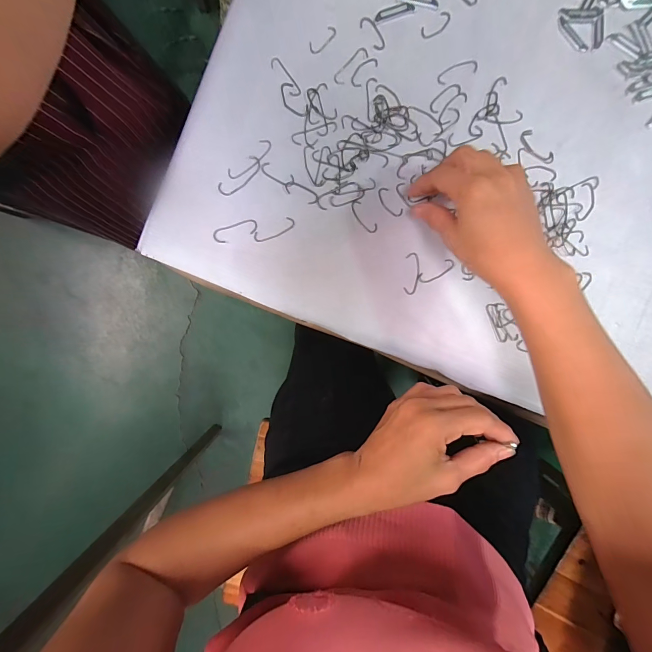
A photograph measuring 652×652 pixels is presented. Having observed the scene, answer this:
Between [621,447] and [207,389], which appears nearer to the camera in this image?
[621,447]

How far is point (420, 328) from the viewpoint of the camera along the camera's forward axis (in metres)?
0.34

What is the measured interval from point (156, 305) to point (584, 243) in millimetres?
1088

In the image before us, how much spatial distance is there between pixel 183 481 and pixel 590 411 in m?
1.16

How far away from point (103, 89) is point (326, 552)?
1.461ft

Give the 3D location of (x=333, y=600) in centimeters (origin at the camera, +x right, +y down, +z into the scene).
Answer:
(0.4, 16.4, 20.3)

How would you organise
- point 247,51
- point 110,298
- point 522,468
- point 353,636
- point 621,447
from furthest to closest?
point 110,298 > point 522,468 > point 247,51 > point 621,447 > point 353,636

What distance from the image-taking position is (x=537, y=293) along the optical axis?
0.23 meters

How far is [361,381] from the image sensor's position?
1.475 feet

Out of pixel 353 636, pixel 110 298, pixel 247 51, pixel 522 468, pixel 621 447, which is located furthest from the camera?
pixel 110 298

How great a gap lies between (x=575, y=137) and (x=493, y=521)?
16.60 inches

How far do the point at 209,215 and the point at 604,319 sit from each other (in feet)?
1.34

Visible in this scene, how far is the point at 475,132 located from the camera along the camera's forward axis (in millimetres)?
332

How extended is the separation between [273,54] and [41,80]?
0.21m

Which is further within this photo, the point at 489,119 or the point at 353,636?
the point at 489,119

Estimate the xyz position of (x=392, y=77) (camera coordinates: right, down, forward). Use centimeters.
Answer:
(6.5, -24.1, 32.9)

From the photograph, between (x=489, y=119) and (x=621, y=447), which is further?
(x=489, y=119)

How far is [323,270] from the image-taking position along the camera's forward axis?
1.100 feet

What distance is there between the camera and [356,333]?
1.102ft

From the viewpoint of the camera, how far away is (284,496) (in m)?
0.26

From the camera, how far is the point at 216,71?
0.33 meters

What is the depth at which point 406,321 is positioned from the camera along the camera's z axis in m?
0.34

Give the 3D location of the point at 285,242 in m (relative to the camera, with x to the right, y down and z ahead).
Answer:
(-0.040, -0.082, 0.336)
